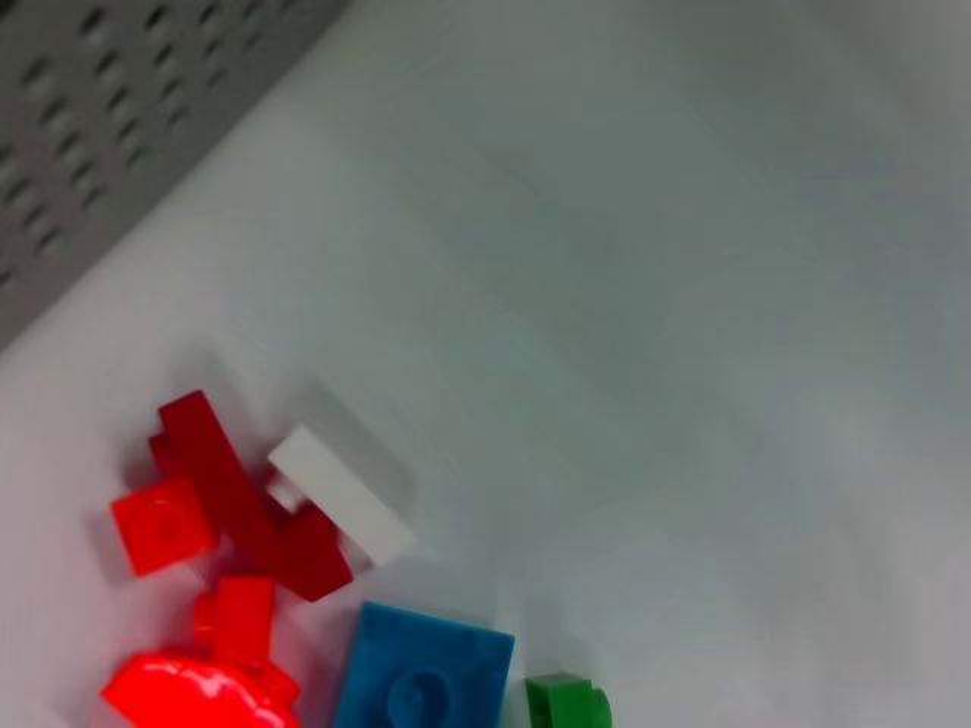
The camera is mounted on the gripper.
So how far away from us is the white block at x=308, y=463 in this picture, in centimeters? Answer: 18.2 cm
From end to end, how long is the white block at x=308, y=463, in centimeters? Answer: 3.2 cm
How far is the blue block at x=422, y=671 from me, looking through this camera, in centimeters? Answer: 18.4 cm
